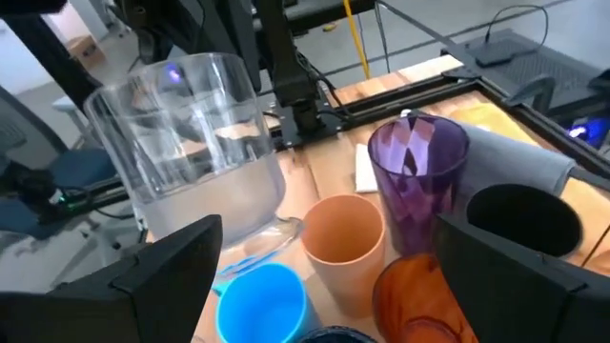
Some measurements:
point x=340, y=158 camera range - 60.6 centimetres
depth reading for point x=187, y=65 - 11.5 centimetres
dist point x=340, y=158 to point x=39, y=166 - 161.7 centimetres
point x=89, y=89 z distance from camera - 52.0 centimetres
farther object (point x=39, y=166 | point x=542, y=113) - point x=39, y=166
